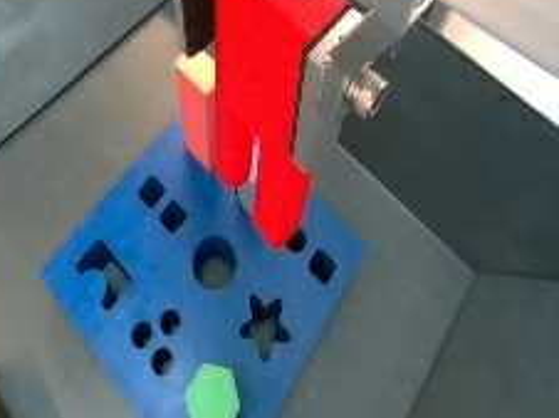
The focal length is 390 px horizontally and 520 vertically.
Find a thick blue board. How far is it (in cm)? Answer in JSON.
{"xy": [142, 228], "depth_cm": 38.9}
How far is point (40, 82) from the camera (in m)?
0.49
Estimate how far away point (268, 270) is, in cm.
37.4
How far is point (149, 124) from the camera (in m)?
0.50
